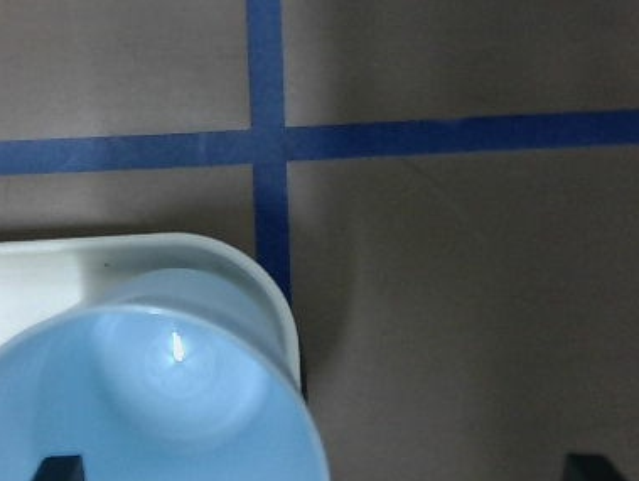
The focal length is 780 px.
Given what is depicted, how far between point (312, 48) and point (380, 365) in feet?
0.314

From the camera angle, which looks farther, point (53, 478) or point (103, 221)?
point (103, 221)

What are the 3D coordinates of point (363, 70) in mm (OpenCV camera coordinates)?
(13, -49, 222)

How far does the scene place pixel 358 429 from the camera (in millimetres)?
241

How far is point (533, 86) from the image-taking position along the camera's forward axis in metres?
0.226

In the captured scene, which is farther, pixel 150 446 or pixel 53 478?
pixel 150 446

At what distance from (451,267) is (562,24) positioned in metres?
0.076

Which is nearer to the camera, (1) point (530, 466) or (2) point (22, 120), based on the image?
(2) point (22, 120)

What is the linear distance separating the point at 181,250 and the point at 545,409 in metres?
0.119

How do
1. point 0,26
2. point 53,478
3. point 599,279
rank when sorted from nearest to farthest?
point 53,478, point 0,26, point 599,279

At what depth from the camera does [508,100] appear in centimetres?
22.6

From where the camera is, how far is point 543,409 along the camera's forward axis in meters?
0.243

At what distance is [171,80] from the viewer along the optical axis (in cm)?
21.9

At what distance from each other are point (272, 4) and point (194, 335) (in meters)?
0.098

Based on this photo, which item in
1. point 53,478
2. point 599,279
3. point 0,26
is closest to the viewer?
point 53,478

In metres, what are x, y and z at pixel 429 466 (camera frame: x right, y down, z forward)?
(0.033, 0.068, 0.244)

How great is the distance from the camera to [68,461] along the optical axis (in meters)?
0.141

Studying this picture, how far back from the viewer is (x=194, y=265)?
22.2cm

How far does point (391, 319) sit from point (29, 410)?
10.4 centimetres

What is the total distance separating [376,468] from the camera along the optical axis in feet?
0.799

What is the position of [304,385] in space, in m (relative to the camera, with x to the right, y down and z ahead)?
(-0.005, 0.043, 0.236)

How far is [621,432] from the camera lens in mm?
246

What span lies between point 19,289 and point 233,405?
0.234 feet
